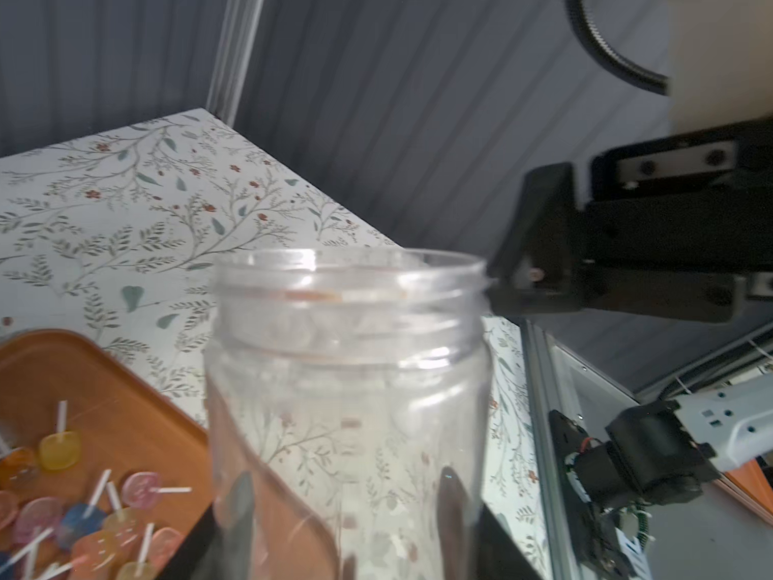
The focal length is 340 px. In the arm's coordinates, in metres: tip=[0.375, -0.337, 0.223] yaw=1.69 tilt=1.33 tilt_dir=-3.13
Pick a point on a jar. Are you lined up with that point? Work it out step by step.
Jar: at (381, 471)
Spot straight below the gripper: below the picture
Error right in the picture: about -0.017 m
Error up in the picture: about -0.017 m (measured in the arm's xy plane; from this camera angle, the point appears above the landing spot)
Picture right, in the arm's axes = (cos(yaw), sin(yaw)) = (cos(1.69), sin(1.69)) = (-0.119, 0.993)
Picture up, in the arm's axes = (-sin(yaw), cos(yaw)) = (-0.993, -0.119)
Move = error right * picture right + error up * picture up = -0.017 * (-0.119, 0.993) + (-0.017) * (-0.993, -0.119) = (0.019, -0.015) m
Goal = tip + move = (0.375, -0.337) + (0.019, -0.015) = (0.394, -0.352) m
Distance to move = sqrt(0.019^2 + (-0.015)^2) = 0.024 m
Lined up (within 0.02 m)? 0.024 >= 0.02, so no
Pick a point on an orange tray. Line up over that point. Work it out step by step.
Orange tray: at (49, 366)
Spot straight below the gripper: below the picture
Error right in the picture: about -0.154 m
Error up in the picture: about 0.120 m
Picture right, in the arm's axes = (cos(yaw), sin(yaw)) = (cos(1.69), sin(1.69)) = (-0.119, 0.993)
Picture up, in the arm's axes = (-sin(yaw), cos(yaw)) = (-0.993, -0.119)
Move = error right * picture right + error up * picture up = -0.154 * (-0.119, 0.993) + 0.120 * (-0.993, -0.119) = (-0.101, -0.167) m
Goal = tip + move = (0.375, -0.337) + (-0.101, -0.167) = (0.274, -0.504) m
Distance to move = sqrt((-0.101)^2 + (-0.167)^2) = 0.195 m
Already lined up (within 0.02 m)? 0.195 >= 0.02, so no
